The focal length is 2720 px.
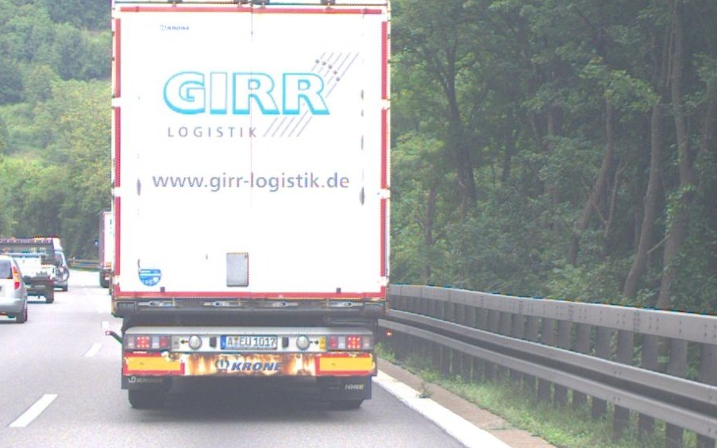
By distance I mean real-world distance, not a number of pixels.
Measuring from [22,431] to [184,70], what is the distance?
144 inches

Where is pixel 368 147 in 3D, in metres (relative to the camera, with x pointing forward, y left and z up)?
(24.26, -0.09, 0.68)

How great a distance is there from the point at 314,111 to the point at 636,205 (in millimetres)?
26826

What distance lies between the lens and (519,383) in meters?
31.9

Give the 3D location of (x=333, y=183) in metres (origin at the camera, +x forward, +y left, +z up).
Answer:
(24.25, 0.23, 0.36)

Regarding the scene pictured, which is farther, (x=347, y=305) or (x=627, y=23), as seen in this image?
(x=627, y=23)

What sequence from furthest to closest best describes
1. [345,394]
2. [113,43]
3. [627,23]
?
[627,23]
[345,394]
[113,43]

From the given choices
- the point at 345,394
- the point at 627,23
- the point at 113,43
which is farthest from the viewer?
the point at 627,23

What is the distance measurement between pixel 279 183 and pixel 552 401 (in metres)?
5.54

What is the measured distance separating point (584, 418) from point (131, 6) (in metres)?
6.11

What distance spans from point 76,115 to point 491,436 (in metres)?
4.71

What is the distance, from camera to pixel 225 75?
24207 mm

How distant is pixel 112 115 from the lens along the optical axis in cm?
2419

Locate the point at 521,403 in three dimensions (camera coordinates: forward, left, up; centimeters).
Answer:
(2841, -170, -187)

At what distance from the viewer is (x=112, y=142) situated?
79.6 ft

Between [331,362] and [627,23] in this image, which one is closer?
[331,362]

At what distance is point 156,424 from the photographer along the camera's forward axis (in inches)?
1032

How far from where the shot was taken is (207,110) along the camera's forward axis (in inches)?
954

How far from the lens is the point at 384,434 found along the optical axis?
2452 cm

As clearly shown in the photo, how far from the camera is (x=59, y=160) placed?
24099 mm

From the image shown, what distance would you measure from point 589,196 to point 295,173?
31.8 m

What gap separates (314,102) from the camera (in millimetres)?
24239
